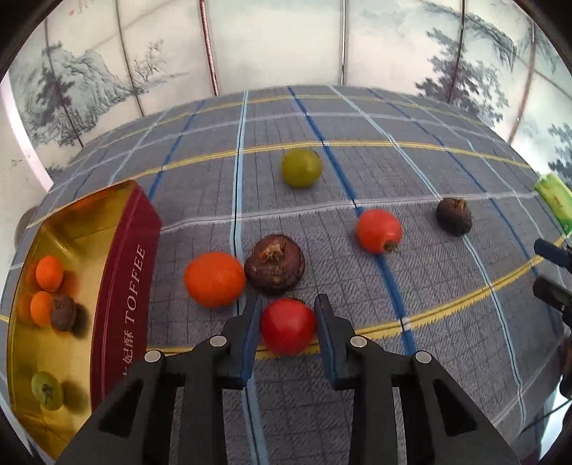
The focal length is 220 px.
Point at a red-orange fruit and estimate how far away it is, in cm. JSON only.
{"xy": [379, 231], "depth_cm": 13.8}
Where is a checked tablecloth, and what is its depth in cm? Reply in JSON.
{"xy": [321, 417], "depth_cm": 9.3}
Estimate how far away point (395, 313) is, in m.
0.127
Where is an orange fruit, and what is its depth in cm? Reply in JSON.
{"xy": [215, 279], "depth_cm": 12.0}
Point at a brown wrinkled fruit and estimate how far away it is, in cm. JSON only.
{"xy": [274, 265], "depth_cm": 13.0}
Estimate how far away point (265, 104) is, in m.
0.357
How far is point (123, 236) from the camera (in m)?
0.120
